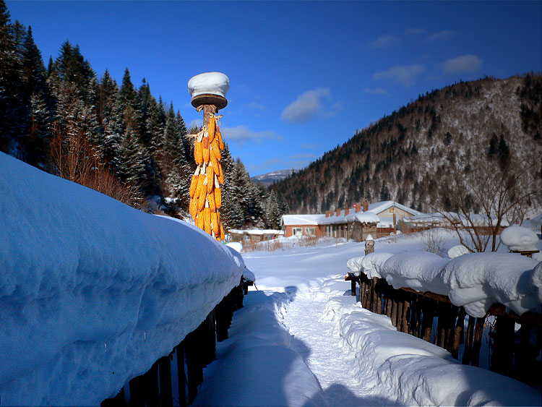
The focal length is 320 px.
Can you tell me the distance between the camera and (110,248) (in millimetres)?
1134

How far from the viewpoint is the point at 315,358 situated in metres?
4.93

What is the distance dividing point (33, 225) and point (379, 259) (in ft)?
21.0

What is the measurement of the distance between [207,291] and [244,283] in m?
6.14

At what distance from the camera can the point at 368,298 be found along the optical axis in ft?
23.6

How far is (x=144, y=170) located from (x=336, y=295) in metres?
28.2

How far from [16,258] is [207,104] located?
6.15 m

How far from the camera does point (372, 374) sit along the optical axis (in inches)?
159

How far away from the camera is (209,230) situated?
612 centimetres

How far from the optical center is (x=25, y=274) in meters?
0.78

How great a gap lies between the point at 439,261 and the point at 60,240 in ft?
13.8

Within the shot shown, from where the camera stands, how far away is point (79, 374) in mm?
1080

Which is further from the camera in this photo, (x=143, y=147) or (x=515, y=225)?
(x=143, y=147)

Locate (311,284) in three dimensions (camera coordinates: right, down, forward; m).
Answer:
(1.57, 3.18, 12.41)

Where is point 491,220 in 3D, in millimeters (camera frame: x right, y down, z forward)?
(6243, 492, 8969)

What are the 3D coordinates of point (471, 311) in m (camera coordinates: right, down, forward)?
(1.83, 0.98, 2.89)

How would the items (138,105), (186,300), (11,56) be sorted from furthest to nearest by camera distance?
(138,105) → (11,56) → (186,300)

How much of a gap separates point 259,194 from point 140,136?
24579 mm

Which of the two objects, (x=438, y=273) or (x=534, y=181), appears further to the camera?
(x=534, y=181)

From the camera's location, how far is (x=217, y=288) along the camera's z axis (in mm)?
2701

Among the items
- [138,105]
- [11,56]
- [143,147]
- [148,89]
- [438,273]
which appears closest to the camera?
[438,273]

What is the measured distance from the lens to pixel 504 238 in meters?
4.05
